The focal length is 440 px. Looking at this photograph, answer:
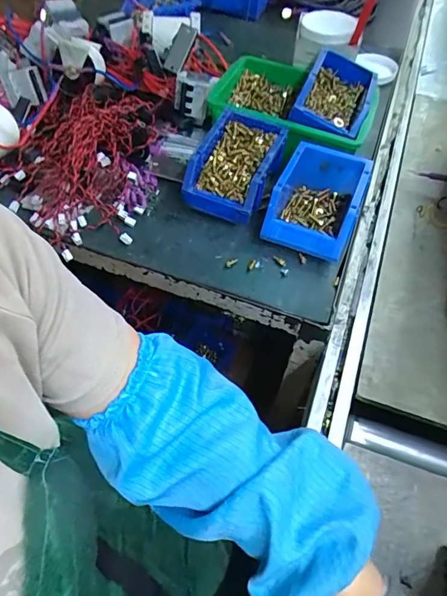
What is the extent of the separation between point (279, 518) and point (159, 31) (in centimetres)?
80.4

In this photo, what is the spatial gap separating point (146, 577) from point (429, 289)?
496 mm

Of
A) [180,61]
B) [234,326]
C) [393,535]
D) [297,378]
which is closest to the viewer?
[393,535]

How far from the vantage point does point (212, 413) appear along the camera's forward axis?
0.323m

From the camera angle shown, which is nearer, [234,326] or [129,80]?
[129,80]

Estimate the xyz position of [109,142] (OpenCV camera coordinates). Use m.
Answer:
(-0.162, -0.221, 0.622)

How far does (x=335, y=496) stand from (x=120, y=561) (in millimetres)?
257

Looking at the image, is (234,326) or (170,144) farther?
(234,326)

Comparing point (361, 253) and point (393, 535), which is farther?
point (361, 253)

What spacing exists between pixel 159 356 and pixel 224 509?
0.377 feet

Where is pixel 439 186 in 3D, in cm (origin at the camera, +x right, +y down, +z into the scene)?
(34.8, -18.0, 70.3)

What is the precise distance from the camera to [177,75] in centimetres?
72.1

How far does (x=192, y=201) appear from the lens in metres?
0.597

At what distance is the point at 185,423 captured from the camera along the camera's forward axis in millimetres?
303

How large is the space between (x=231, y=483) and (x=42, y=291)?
0.606 ft

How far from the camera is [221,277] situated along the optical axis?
0.554 meters

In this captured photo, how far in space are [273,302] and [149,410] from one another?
28.4 centimetres

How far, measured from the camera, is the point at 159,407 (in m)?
0.292

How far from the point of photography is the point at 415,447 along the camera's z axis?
0.480 meters

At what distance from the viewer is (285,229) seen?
56.6 centimetres

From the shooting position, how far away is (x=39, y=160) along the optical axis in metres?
0.636

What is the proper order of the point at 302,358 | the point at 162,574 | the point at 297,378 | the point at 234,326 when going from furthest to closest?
the point at 234,326 > the point at 297,378 > the point at 302,358 > the point at 162,574

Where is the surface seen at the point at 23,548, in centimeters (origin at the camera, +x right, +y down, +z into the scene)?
(-10.2, 12.8, 22.2)
